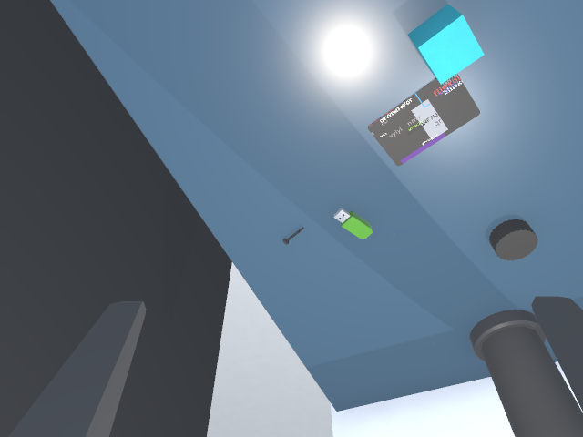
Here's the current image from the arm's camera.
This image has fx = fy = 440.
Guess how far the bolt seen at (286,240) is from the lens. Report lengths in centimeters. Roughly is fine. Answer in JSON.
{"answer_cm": 47}
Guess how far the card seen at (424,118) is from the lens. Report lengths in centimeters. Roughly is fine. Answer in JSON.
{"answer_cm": 39}
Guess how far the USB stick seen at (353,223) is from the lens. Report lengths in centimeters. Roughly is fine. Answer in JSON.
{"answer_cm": 45}
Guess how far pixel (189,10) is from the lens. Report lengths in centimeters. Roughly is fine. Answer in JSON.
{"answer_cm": 34}
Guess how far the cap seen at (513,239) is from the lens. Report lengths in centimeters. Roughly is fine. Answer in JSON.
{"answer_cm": 46}
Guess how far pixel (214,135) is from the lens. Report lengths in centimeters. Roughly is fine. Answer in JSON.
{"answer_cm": 40}
